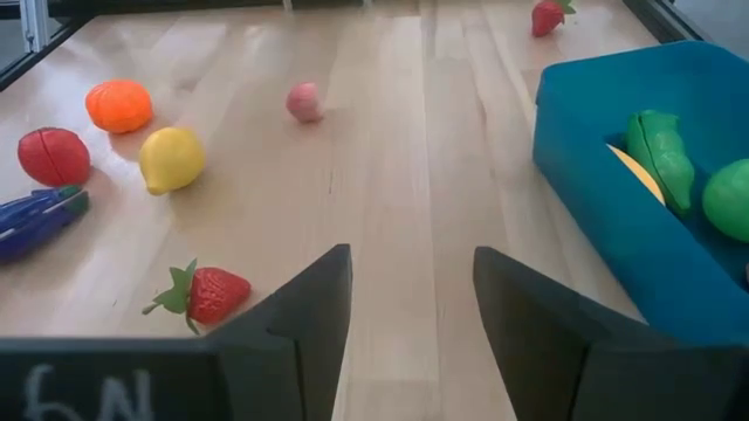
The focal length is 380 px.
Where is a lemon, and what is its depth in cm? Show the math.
Pixel: (172, 156)
Endpoints: (161, 129), (181, 188)
Apparent span = √((181 − 161)² + (188 − 129)²) = 62 px
Real span ≈ 4.6 cm
Distance from the camera = focal length × real span / apparent span = 380 × 4.6 / 62 = 28.2 cm
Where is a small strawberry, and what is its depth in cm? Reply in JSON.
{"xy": [208, 292], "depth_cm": 21.1}
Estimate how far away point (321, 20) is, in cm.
48.5
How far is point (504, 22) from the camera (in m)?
0.442
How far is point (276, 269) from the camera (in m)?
0.245
